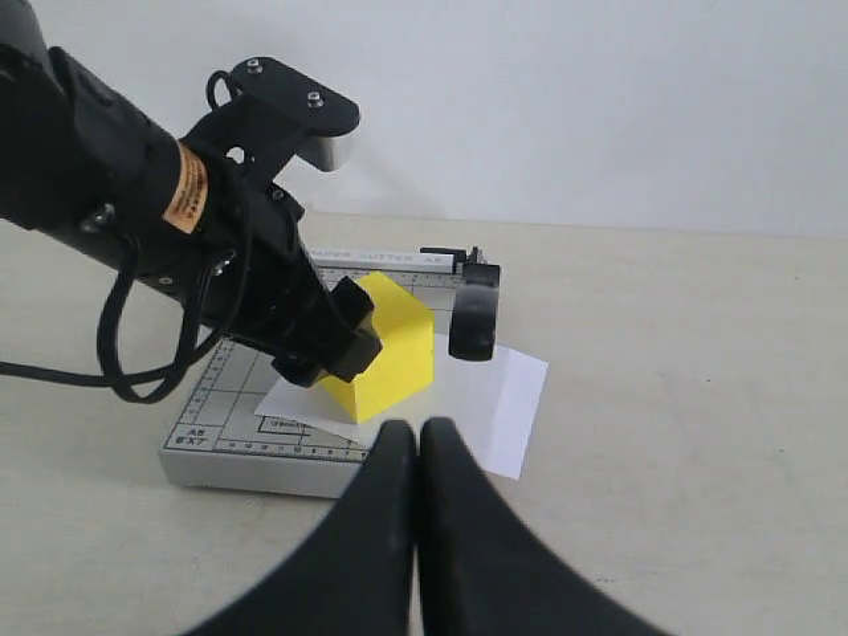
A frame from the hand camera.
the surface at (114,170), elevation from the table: 25.3 cm
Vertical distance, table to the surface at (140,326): 0.0 cm
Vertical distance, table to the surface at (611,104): 13.1 cm
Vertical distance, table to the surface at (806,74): 16.4 cm
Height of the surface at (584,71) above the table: 16.1 cm
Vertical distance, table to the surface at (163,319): 0.0 cm
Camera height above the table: 35.2 cm
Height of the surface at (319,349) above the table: 14.3 cm
